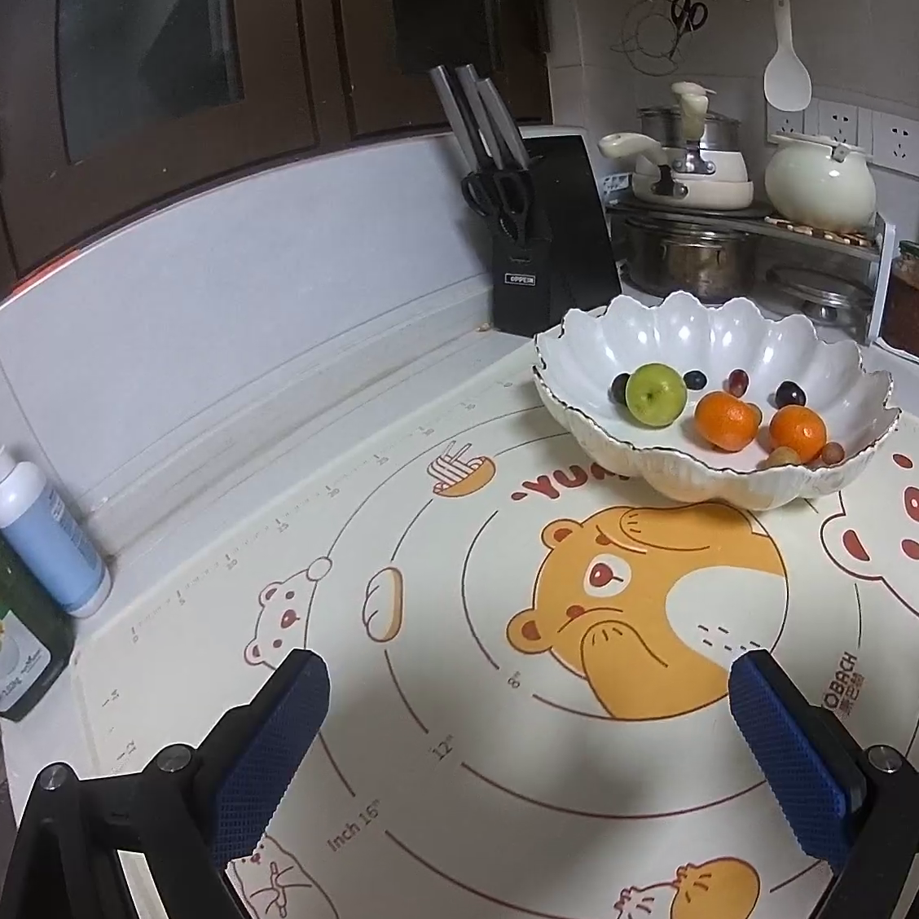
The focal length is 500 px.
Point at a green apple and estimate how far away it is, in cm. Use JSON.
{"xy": [654, 391], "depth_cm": 35.8}
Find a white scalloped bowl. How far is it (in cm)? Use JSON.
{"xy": [586, 350], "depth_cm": 42.3}
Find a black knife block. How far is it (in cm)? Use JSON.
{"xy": [564, 270], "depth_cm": 51.4}
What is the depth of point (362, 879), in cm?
17.0
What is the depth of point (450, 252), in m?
0.531
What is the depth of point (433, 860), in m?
0.178
